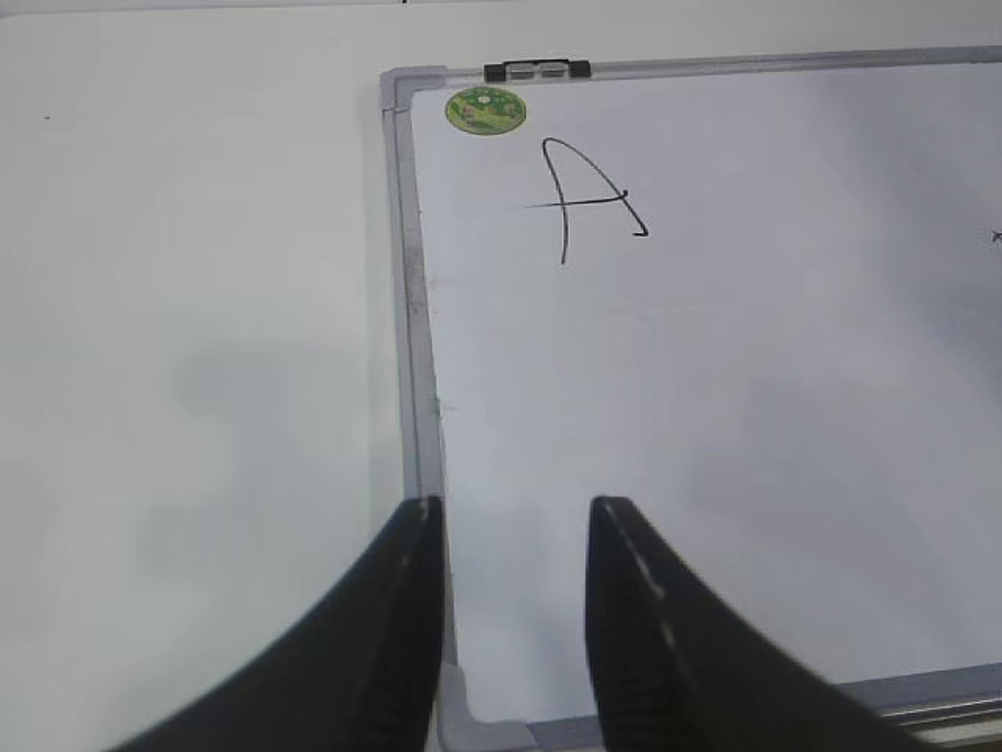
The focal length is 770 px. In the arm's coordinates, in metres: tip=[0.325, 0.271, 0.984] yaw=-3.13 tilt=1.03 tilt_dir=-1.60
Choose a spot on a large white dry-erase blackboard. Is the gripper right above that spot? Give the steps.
Large white dry-erase blackboard: at (697, 296)
Spot straight below the gripper: below the picture
Error right in the picture ≈ 0.120 m
Error up in the picture ≈ 0.241 m
Picture right, in the arm's axes = (cos(yaw), sin(yaw)) = (cos(-3.13), sin(-3.13)) = (-1.000, -0.012)
Picture up, in the arm's axes = (-sin(yaw), cos(yaw)) = (0.012, -1.000)
Move = error right × picture right + error up × picture up = 0.120 × (-1.000, -0.012) + 0.241 × (0.012, -1.000) = (-0.117, -0.242) m
New position = tip + move = (0.325, 0.271) + (-0.117, -0.242) = (0.208, 0.029) m
Length of the move = √((-0.117)² + (-0.242)²) = 0.269 m
Lined up (within 0.02 m)? 0.269 ≥ 0.02, so no
